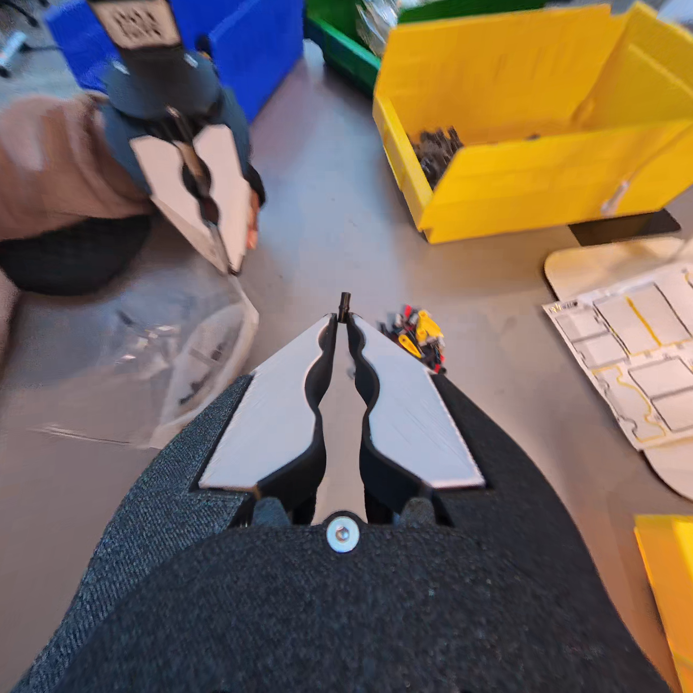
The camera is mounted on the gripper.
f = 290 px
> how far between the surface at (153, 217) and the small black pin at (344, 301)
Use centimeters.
31.2 centimeters
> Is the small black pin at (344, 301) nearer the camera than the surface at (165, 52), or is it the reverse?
the small black pin at (344, 301)
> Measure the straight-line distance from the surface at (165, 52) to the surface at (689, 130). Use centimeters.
39.7 centimeters
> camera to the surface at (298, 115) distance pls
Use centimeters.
42.0 centimeters
